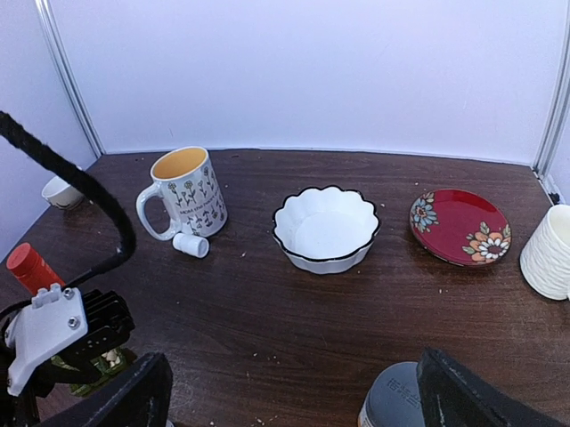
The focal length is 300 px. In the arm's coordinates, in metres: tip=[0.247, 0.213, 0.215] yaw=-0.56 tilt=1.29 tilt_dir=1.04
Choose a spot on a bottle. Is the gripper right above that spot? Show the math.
Bottle: at (28, 276)
Spot straight below the gripper: below the image
Gap right in the image ≈ -0.395 m
Gap up in the image ≈ 0.149 m
Image right, in the arm's axes = (cos(yaw), sin(yaw)) = (cos(-0.56), sin(-0.56)) = (0.847, -0.531)
Image up, in the arm's axes = (-sin(yaw), cos(yaw)) = (0.531, 0.847)
Move = gap right × image right + gap up × image up = -0.395 × (0.847, -0.531) + 0.149 × (0.531, 0.847) = (-0.255, 0.336) m
Target = tip + move = (0.247, 0.213) + (-0.255, 0.336) = (-0.008, 0.549) m
Distance to move = √((-0.255)² + 0.336²) = 0.422 m
Lined up (within 0.02 m)? 0.422 ≥ 0.02, so no
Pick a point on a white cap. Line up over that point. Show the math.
White cap: at (192, 245)
Spot straight below the gripper: below the image
Gap right in the image ≈ -0.163 m
Gap up in the image ≈ 0.248 m
Image right, in the arm's axes = (cos(yaw), sin(yaw)) = (cos(-0.56), sin(-0.56)) = (0.847, -0.531)
Image up, in the arm's axes = (-sin(yaw), cos(yaw)) = (0.531, 0.847)
Move = gap right × image right + gap up × image up = -0.163 × (0.847, -0.531) + 0.248 × (0.531, 0.847) = (-0.006, 0.297) m
Target = tip + move = (0.247, 0.213) + (-0.006, 0.297) = (0.241, 0.510) m
Distance to move = √((-0.006)² + 0.297²) = 0.297 m
Lined up already (within 0.02 m)? 0.297 ≥ 0.02, so no
